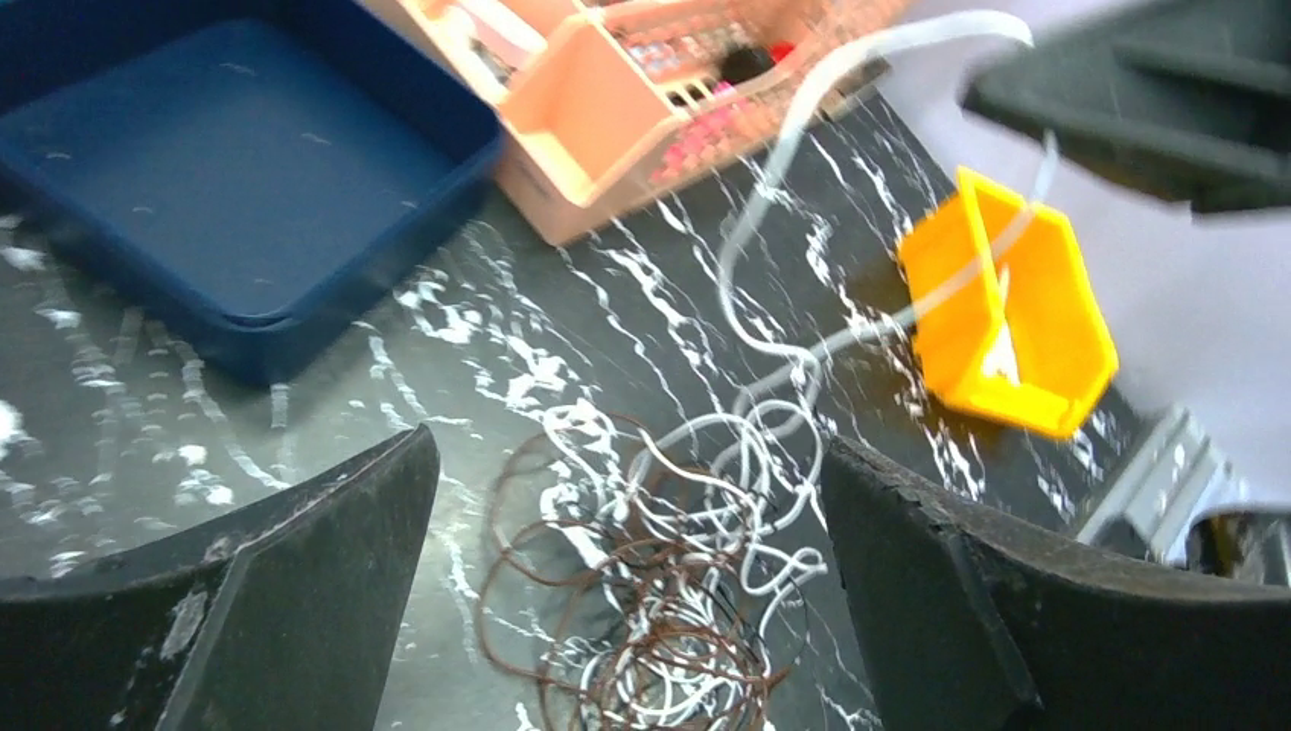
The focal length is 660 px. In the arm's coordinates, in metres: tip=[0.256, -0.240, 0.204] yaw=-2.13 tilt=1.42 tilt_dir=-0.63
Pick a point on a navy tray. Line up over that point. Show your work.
Navy tray: pixel (248, 153)
Where the gripper would land: (456, 599)
Gap right in the image: about -0.142 m
Gap up in the image: about 0.216 m
Image right, in the arm's axes = (cos(yaw), sin(yaw)) = (cos(-2.13), sin(-2.13)) = (-0.531, -0.848)
Image up, in the arm's axes = (-sin(yaw), cos(yaw)) = (0.848, -0.531)
Move = gap right * image right + gap up * image up = -0.142 * (-0.531, -0.848) + 0.216 * (0.848, -0.531) = (0.259, 0.006) m
Target = tip + move = (0.256, -0.240) + (0.259, 0.006) = (0.515, -0.234) m
Length of the move = sqrt(0.259^2 + 0.006^2) = 0.259 m
Lined up before moving (within 0.02 m)? 0.259 >= 0.02, so no
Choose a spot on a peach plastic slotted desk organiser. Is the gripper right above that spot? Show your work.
Peach plastic slotted desk organiser: pixel (620, 125)
Where the gripper would land: (456, 599)
Gap right in the image: about 0.049 m
Gap up in the image: about 0.272 m
Image right, in the arm's axes = (cos(yaw), sin(yaw)) = (cos(-2.13), sin(-2.13)) = (-0.531, -0.848)
Image up, in the arm's axes = (-sin(yaw), cos(yaw)) = (0.848, -0.531)
Move = gap right * image right + gap up * image up = 0.049 * (-0.531, -0.848) + 0.272 * (0.848, -0.531) = (0.205, -0.186) m
Target = tip + move = (0.256, -0.240) + (0.205, -0.186) = (0.461, -0.426) m
Length of the move = sqrt(0.205^2 + (-0.186)^2) = 0.277 m
Lined up (within 0.02 m)? 0.277 >= 0.02, so no
